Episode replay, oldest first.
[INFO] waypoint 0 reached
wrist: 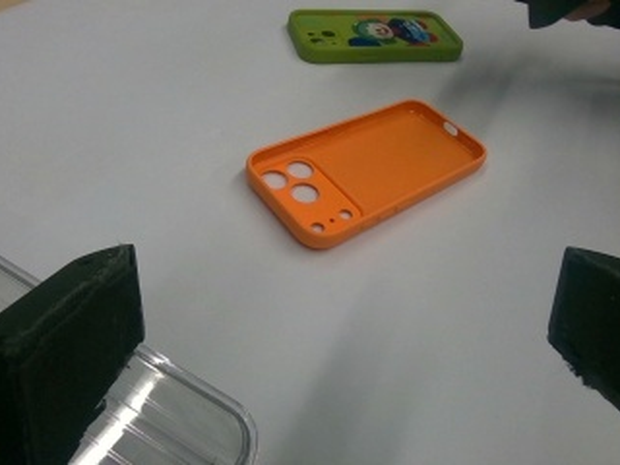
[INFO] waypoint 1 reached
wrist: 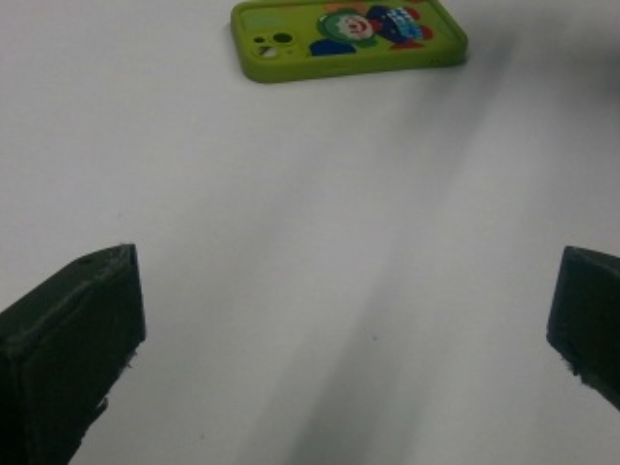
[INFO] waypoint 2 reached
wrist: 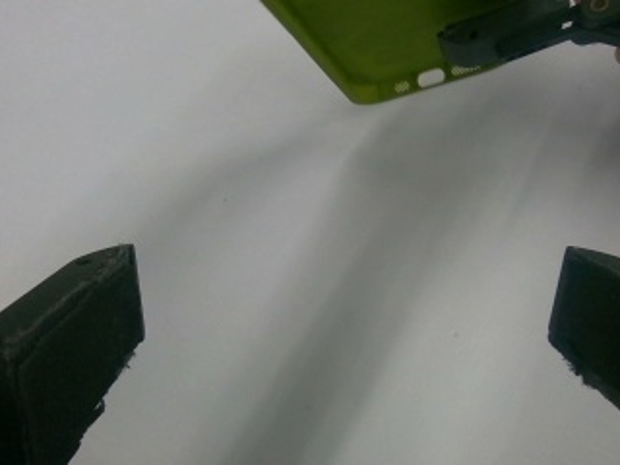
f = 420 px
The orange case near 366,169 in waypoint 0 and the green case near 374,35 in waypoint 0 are 0.17 m apart.
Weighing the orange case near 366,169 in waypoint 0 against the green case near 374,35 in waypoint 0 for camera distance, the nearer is the orange case.
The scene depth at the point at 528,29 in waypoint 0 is 0.44 m.
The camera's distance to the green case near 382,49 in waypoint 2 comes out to 0.16 m.
